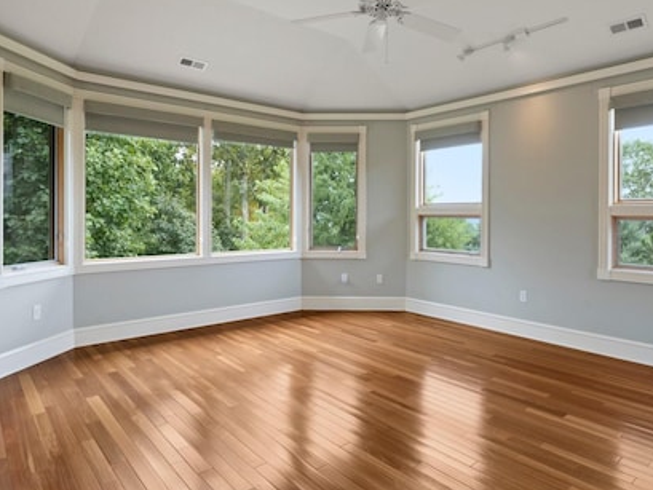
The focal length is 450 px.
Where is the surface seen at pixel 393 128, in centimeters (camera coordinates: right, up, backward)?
(91, 155, -584)

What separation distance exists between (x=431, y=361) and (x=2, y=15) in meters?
4.29

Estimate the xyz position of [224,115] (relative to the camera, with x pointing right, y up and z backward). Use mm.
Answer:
(-1162, 1529, -5394)

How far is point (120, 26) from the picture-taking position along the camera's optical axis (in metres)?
4.07

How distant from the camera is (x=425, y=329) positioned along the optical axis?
5047mm

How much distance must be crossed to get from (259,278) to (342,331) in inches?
54.0

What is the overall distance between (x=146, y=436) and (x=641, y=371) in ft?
12.3

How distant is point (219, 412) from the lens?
312 cm

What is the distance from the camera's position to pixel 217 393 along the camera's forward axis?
344cm

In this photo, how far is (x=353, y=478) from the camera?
2.29m

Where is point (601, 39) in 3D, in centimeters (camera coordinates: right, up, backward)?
(240, 179, -357)

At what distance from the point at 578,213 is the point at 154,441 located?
3988mm

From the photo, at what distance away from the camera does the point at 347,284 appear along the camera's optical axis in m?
6.08

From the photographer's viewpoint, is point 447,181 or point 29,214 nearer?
point 29,214

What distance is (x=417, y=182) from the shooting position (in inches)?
228

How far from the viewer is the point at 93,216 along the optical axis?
4788 mm

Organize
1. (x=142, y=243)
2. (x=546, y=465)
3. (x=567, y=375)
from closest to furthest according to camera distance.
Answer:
(x=546, y=465) < (x=567, y=375) < (x=142, y=243)

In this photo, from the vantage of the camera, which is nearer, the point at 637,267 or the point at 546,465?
the point at 546,465

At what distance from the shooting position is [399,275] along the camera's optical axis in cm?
600

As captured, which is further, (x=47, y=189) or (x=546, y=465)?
(x=47, y=189)

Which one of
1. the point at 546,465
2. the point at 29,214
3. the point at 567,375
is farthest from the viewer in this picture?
the point at 29,214

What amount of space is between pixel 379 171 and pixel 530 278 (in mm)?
2364

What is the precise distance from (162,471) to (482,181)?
4.17 metres
